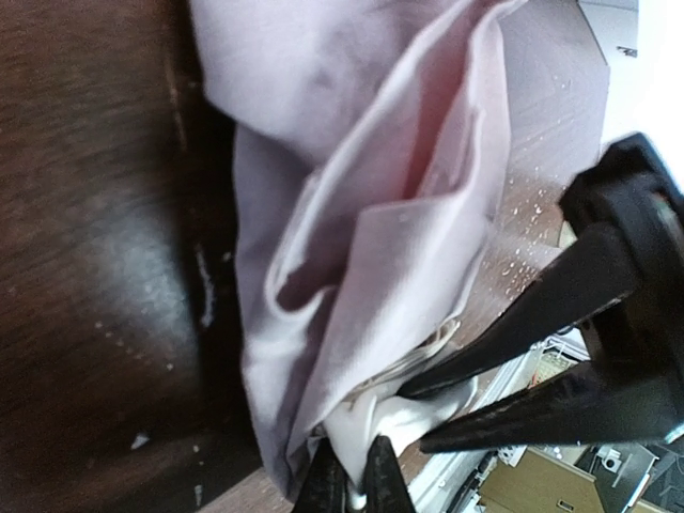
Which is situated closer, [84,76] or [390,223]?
[84,76]

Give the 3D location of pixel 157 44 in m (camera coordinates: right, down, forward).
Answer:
(-0.026, -0.030, 0.038)

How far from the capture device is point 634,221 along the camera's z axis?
72mm

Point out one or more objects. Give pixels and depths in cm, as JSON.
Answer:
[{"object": "underwear", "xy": [353, 214], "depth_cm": 6.8}]

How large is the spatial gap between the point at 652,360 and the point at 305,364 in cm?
8.8

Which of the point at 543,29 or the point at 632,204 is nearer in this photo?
the point at 632,204

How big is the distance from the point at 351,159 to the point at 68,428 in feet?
0.23

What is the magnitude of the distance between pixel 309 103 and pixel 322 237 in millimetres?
24

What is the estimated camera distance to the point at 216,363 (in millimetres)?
66

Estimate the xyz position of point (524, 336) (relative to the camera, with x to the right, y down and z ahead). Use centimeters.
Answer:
(4.4, 1.8, 8.4)

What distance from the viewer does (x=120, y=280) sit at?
4.6cm

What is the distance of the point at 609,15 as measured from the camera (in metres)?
0.19

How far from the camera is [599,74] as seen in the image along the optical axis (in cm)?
33.5

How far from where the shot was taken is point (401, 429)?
0.09 metres

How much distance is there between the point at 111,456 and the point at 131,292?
0.04 meters

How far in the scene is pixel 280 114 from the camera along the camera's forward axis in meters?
0.05

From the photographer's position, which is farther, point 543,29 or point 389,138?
point 543,29

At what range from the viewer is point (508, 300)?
0.24 m
